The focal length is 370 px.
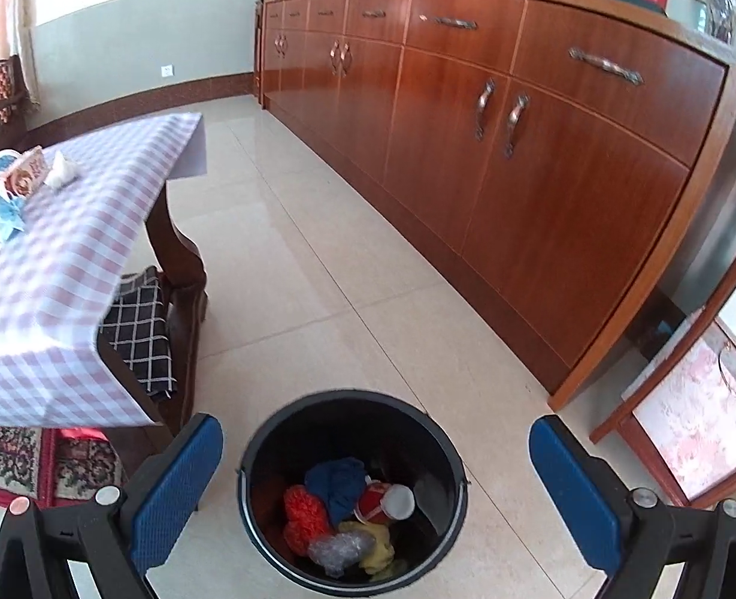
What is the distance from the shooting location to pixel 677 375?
480 mm

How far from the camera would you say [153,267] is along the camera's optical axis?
0.724 m

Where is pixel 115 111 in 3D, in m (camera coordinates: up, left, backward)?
(1.388, 1.856, -1.967)

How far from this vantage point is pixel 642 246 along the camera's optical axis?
1.489 feet

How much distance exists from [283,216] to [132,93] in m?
2.071

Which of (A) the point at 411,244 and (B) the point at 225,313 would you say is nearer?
(B) the point at 225,313

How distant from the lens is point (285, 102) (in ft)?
5.574

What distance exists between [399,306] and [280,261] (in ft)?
1.130

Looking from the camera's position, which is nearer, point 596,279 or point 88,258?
point 88,258

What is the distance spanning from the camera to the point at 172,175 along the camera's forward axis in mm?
618

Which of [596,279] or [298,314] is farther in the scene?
[298,314]

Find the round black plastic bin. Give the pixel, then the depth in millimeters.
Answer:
[353, 491], 484 millimeters

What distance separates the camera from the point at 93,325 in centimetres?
20.4

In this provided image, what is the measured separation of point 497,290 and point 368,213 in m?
0.556

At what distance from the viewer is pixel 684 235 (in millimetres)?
384

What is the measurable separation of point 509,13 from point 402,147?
50.1 cm

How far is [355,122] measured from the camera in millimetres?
1140

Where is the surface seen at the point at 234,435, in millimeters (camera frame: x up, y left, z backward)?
(-246, 245, -608)
